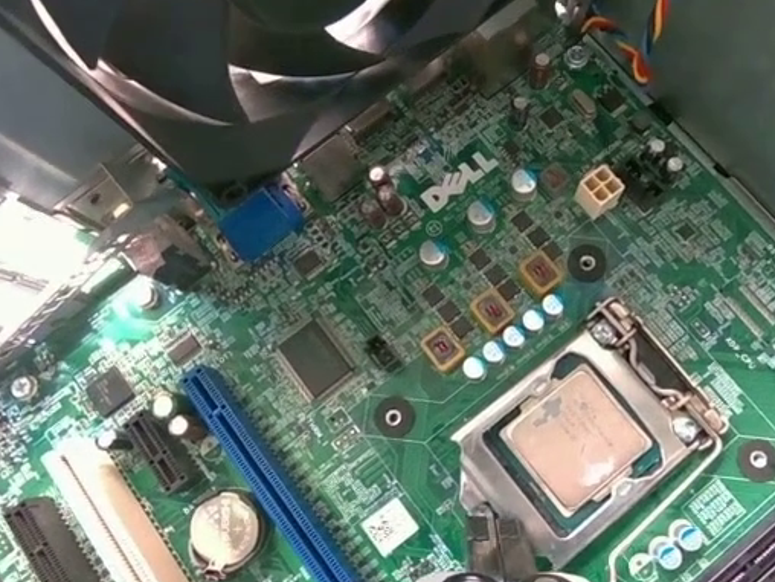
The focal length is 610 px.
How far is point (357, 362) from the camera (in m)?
0.177
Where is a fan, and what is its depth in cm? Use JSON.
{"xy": [281, 25], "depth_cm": 10.2}
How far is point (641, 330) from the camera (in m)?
0.173
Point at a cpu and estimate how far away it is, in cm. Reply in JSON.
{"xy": [583, 439], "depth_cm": 16.4}
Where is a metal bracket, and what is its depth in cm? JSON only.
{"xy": [647, 376], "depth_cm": 17.0}
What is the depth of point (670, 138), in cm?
18.7
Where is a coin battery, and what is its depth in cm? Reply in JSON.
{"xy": [225, 529], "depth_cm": 16.3}
